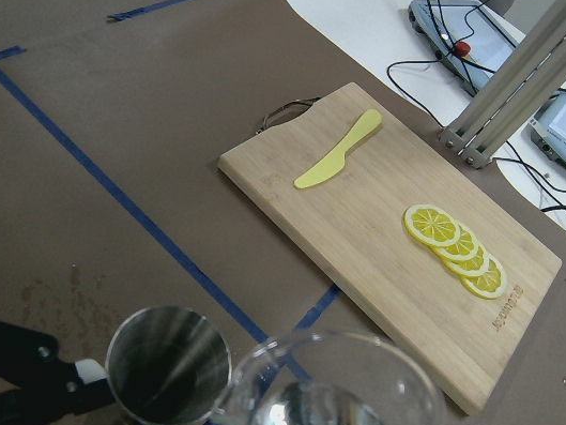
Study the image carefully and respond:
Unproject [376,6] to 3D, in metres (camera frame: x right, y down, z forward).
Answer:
(0.191, -0.423, 1.014)

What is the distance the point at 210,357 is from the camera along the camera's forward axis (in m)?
0.224

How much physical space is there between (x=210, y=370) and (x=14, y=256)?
241 millimetres

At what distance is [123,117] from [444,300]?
1.198 ft

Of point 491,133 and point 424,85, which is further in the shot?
point 424,85

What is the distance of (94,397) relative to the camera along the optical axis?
241 mm

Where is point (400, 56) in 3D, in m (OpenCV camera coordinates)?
(0.223, -0.296, 0.934)

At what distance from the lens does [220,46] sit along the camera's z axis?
61.4 centimetres

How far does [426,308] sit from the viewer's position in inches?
18.20

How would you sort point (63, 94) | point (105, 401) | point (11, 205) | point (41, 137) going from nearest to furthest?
point (105, 401), point (11, 205), point (41, 137), point (63, 94)

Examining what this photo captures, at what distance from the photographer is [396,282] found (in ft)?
1.537

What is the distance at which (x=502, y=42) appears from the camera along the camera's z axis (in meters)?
1.032

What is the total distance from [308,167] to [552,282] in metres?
0.310

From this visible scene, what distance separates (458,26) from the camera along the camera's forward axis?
1.009 metres

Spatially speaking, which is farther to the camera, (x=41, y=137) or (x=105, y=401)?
(x=41, y=137)

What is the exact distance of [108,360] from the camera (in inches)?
8.19

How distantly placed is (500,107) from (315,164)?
9.18 inches

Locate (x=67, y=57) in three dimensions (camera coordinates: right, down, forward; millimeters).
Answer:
(-228, -165, 523)

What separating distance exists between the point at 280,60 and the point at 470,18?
0.616 m

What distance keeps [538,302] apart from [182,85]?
448mm

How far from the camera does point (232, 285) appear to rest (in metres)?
0.432

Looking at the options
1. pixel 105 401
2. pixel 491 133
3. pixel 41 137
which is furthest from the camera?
pixel 491 133
